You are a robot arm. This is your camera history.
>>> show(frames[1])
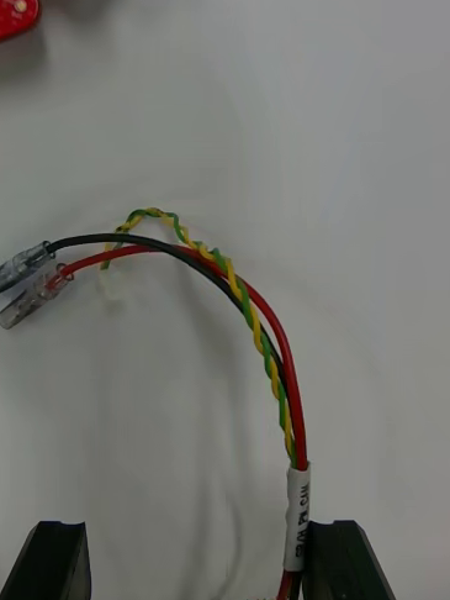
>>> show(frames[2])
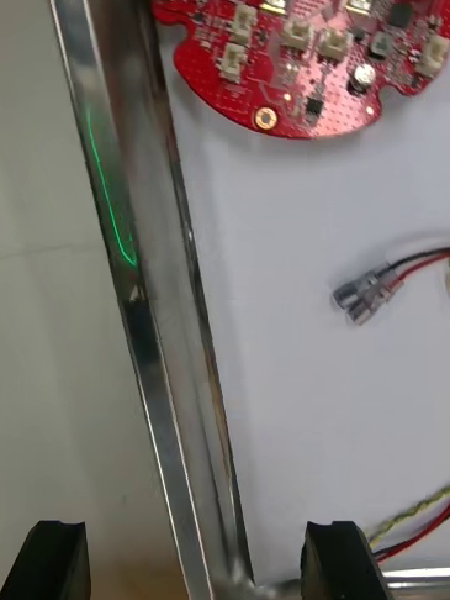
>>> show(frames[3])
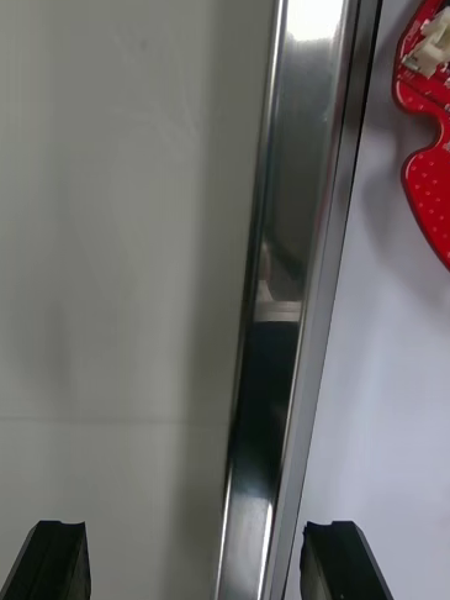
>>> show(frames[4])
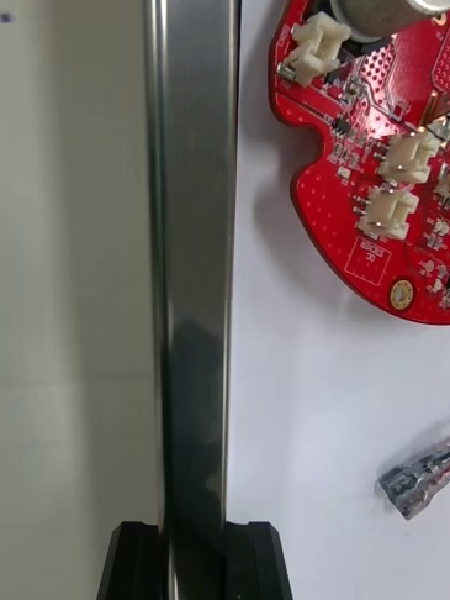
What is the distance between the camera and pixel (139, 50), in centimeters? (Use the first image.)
10.6 cm.
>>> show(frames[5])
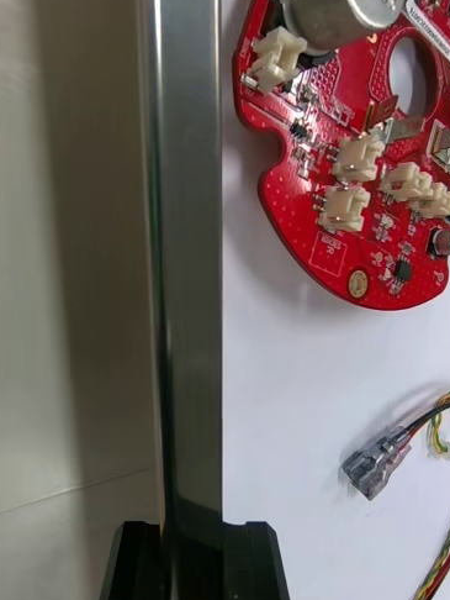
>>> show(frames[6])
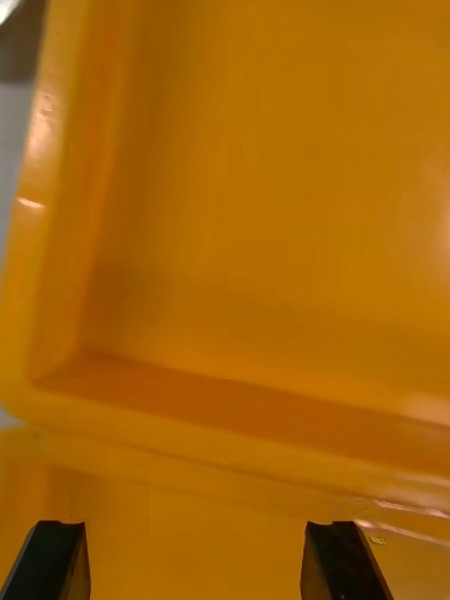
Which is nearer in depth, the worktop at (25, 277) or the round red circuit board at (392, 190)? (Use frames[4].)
The worktop.
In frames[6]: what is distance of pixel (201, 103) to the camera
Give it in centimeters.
25.0 cm.
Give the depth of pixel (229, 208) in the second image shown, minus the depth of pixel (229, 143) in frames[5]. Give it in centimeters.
6.0 cm.
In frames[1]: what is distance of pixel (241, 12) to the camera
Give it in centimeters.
10.6 cm.
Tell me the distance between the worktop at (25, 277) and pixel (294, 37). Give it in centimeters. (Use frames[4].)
8.3 cm.
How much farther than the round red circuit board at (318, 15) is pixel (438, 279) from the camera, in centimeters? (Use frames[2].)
3.6 cm.
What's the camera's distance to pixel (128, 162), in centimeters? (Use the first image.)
11.2 cm.
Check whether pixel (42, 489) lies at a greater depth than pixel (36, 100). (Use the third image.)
Yes.
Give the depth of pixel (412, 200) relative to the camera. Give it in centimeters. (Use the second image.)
16.9 cm.
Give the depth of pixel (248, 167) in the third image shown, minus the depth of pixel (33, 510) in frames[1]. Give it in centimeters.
-3.2 cm.
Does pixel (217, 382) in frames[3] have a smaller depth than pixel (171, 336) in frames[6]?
Yes.
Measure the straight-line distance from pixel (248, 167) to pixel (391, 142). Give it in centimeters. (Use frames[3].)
3.0 cm.
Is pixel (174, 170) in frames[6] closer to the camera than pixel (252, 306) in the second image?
No.
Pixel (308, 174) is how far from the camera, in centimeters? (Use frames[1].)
11.7 cm.
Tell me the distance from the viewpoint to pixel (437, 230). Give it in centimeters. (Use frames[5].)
14.6 cm.
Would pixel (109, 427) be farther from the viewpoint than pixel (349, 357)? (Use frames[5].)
No.
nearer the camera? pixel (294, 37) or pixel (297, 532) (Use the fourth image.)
Pixel (294, 37).
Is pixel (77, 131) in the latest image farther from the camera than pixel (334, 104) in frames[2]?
Yes.
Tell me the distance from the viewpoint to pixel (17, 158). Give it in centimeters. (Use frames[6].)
25.3 cm.
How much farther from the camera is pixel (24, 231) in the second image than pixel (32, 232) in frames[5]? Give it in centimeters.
8.6 cm.
